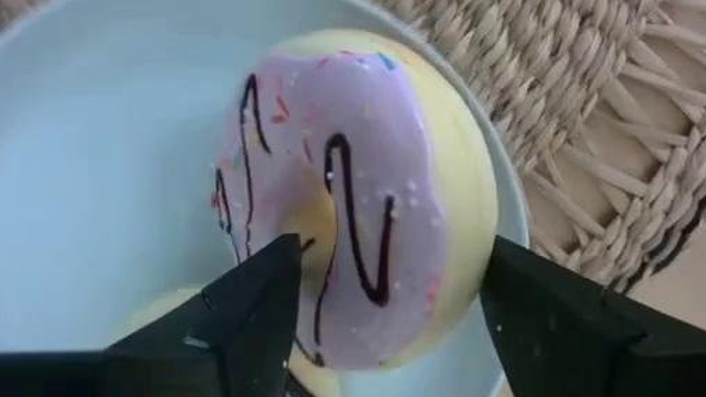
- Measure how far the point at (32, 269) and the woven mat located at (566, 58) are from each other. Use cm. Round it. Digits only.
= 19
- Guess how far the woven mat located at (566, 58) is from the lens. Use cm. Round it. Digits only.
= 15
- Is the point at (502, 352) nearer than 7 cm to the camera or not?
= No.
